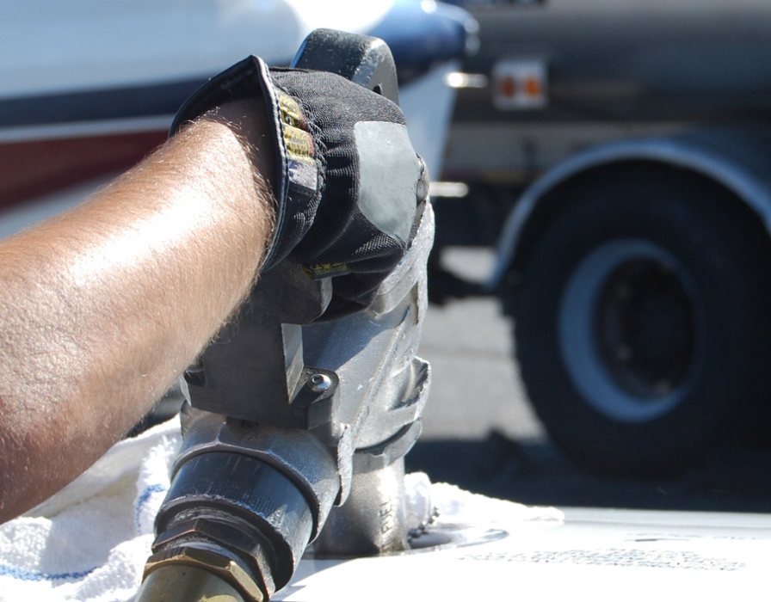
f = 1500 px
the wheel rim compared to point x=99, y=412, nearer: point x=99, y=412
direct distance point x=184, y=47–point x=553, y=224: 1.5 meters
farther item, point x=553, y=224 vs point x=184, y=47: point x=553, y=224
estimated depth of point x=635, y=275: 4.7 meters
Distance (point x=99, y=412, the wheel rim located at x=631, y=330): 3.6 meters
